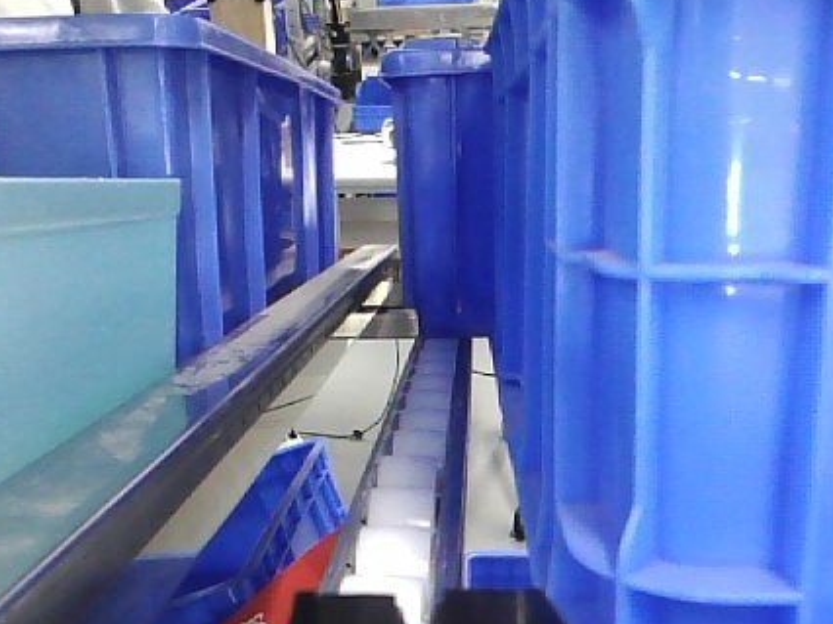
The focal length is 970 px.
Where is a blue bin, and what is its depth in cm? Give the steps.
Pixel: (442, 81)
Opposite edges: (434, 41), (447, 335)
Size in the image = √((447 − 434)² + (335 − 41)²) = 294 px
Actual size ≈ 17.6 cm
Distance = focal length × actual size / size in the image = 970 × 17.6 / 294 = 58.1 cm
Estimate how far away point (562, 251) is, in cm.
21.1
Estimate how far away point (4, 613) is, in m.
0.22
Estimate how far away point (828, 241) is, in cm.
17.4
